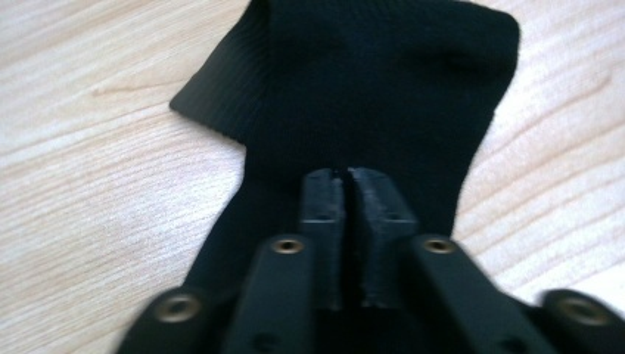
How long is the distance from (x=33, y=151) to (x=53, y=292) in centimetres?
6.2

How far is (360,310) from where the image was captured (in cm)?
8.3

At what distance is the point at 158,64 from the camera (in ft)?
0.475

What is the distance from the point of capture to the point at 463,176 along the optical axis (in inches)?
4.01

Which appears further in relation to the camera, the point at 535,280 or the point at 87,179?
the point at 87,179

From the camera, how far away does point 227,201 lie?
110 millimetres

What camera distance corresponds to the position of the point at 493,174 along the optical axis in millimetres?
114

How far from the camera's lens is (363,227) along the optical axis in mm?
83

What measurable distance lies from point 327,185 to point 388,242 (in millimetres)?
24

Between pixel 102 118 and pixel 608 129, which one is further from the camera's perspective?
pixel 102 118

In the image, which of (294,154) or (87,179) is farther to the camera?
(87,179)

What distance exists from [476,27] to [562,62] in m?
0.048

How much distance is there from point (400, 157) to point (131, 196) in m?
0.101

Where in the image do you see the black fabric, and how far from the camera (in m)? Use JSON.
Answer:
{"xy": [383, 95], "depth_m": 0.108}

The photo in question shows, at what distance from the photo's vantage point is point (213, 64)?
0.412 feet

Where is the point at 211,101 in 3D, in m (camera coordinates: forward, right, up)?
(0.117, -0.037, 0.028)

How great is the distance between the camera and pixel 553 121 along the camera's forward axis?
0.391 ft

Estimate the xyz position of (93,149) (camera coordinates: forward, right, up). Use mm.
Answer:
(132, -91, 12)
